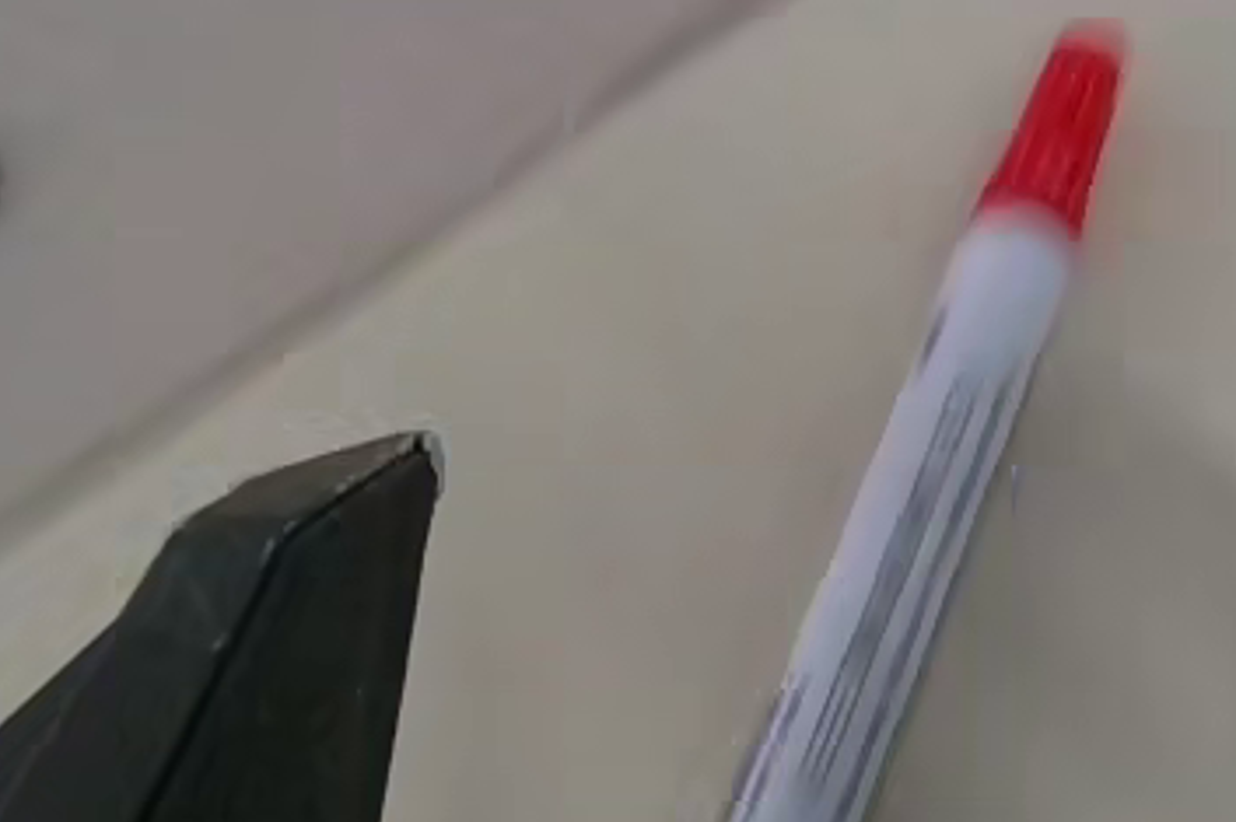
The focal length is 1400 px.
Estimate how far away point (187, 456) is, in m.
0.179
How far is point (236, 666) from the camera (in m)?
0.068
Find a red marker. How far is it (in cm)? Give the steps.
Pixel: (891, 550)
Edges: (838, 541), (952, 586)
Span in pixels = sqrt((952 - 838)^2 + (586 - 541)^2) = 123 px
Actual span: about 1.3 cm
Depth = focal length * actual span / span in pixels = 1400 * 1.3 / 123 = 14.8 cm
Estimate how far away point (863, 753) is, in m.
0.140
